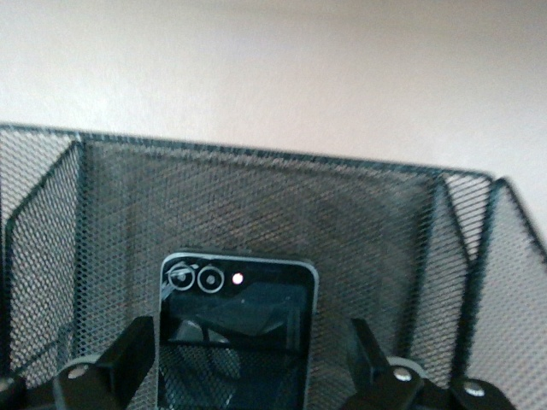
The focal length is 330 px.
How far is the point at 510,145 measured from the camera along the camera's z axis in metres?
0.220

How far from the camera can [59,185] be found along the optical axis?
20.2 centimetres

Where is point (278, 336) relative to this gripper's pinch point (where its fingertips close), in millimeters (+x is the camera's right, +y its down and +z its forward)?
(12, 0, -13)

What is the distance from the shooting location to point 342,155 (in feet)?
0.727

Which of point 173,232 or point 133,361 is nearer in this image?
point 133,361

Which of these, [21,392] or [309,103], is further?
[309,103]

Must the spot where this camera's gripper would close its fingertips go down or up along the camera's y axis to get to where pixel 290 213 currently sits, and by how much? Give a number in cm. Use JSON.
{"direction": "up", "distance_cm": 5.5}

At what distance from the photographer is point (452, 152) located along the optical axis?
0.221 meters

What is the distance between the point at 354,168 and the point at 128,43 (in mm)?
170

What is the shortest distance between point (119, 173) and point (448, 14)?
9.46 inches

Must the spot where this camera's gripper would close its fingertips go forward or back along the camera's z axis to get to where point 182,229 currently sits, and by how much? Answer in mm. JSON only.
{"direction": "forward", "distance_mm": 65}

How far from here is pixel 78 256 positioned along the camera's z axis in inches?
9.03

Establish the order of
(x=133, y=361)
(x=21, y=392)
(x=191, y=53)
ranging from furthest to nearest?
(x=191, y=53) > (x=133, y=361) > (x=21, y=392)

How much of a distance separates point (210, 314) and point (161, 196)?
0.106 metres

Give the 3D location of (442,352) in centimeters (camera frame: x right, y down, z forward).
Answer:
(10.3, 9.1, 20.4)

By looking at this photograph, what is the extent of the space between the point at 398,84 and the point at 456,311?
145 millimetres

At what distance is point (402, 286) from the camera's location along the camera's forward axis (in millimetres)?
233

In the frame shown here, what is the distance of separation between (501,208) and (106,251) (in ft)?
0.782

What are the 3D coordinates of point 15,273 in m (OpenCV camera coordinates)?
(-0.138, 0.036, 0.174)

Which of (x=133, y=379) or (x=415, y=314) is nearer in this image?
(x=133, y=379)

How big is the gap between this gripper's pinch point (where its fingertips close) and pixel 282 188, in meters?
0.095

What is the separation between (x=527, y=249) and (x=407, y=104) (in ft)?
0.402

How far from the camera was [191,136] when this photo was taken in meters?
0.221

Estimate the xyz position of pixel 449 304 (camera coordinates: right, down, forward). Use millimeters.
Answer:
(107, 61, 203)

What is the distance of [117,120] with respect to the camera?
0.220m

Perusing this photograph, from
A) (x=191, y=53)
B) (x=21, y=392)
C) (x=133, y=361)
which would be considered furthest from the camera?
(x=191, y=53)

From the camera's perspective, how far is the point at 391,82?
21.6cm
